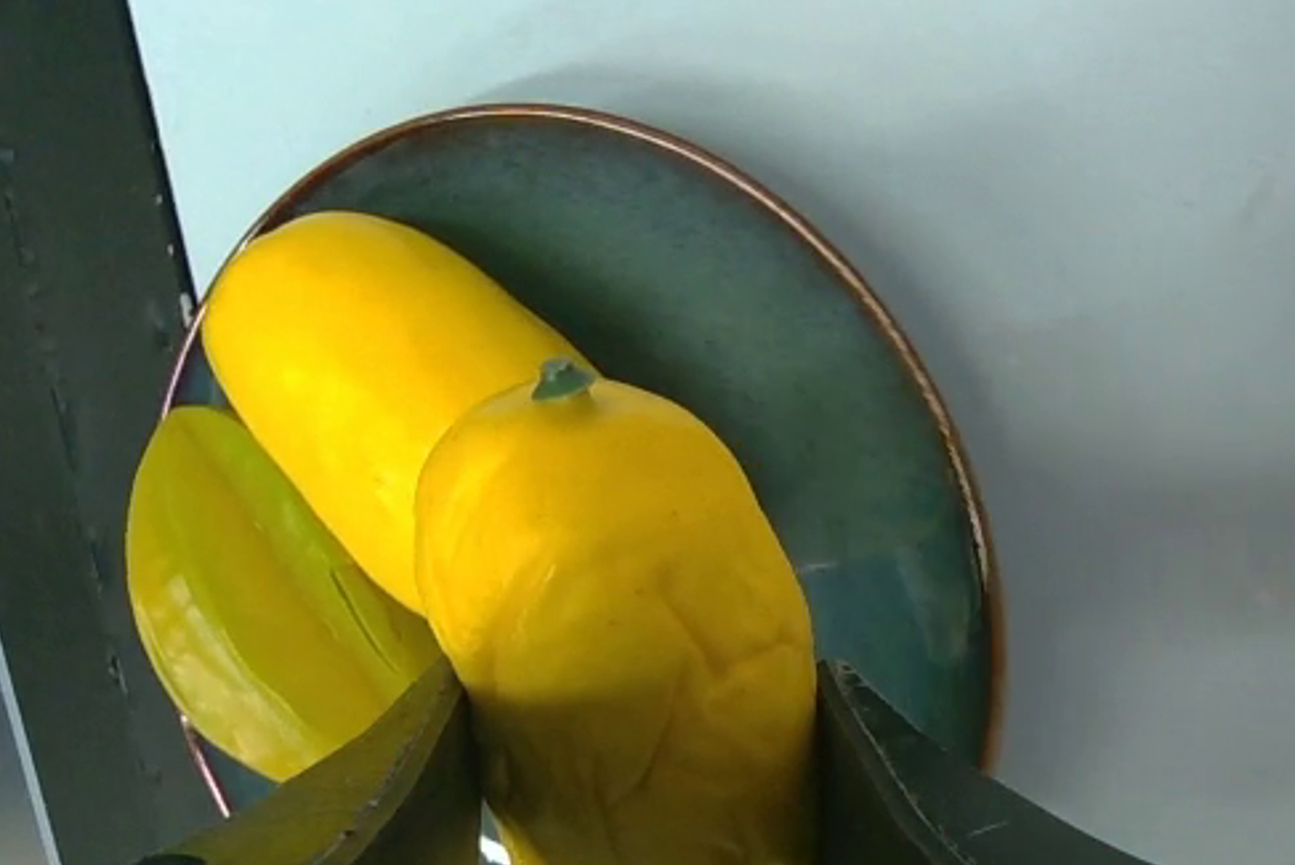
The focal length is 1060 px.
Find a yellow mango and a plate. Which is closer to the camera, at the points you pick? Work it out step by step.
Yellow mango: pixel (618, 618), depth: about 11.5 cm
Plate: pixel (700, 294), depth: about 21.1 cm
Comparison: 11.5 < 21.1
Answer: yellow mango
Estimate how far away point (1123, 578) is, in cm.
20.2
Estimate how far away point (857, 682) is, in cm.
13.2
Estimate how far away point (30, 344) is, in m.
0.327
